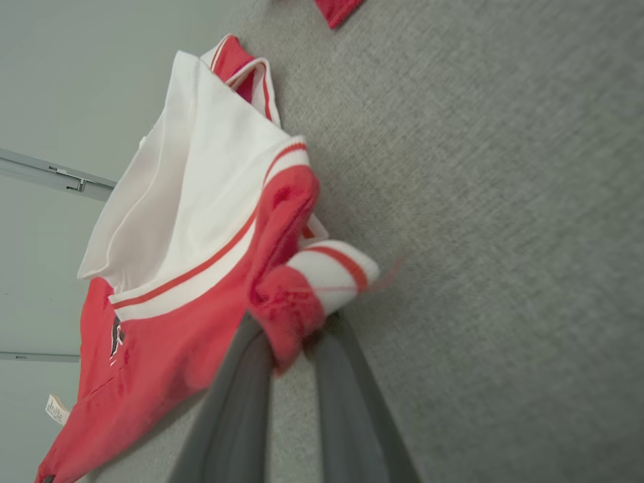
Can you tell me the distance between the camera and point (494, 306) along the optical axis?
0.079m

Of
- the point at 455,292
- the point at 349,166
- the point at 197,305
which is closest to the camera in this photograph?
the point at 455,292

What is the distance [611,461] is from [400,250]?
59mm

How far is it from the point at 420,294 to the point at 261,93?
11.7 cm

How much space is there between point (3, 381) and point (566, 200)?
1604 millimetres

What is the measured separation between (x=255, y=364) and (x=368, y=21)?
119 millimetres

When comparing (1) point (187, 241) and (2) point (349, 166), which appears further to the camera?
(1) point (187, 241)

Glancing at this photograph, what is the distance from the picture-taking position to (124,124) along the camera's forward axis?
0.629 meters

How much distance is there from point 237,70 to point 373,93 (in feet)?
0.299

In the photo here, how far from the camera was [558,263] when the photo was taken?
72mm

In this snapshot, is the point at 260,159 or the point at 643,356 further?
the point at 260,159

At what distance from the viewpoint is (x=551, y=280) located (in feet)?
0.238

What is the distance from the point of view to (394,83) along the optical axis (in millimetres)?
105

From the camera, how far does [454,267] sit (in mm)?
86

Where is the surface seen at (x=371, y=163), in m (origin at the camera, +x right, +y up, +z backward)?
(0.015, 0.024, -0.106)

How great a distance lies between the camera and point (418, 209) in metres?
0.094

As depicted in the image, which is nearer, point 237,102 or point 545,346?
point 545,346

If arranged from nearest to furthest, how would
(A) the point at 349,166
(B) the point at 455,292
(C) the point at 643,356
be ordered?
(C) the point at 643,356
(B) the point at 455,292
(A) the point at 349,166

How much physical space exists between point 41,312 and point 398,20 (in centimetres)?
124.8

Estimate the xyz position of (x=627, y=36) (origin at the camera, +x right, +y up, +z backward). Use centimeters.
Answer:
(5.9, 3.9, -6.7)

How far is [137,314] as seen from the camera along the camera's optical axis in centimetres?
16.3

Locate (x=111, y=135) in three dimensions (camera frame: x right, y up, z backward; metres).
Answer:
(-0.435, 0.220, -0.637)

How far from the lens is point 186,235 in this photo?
148mm
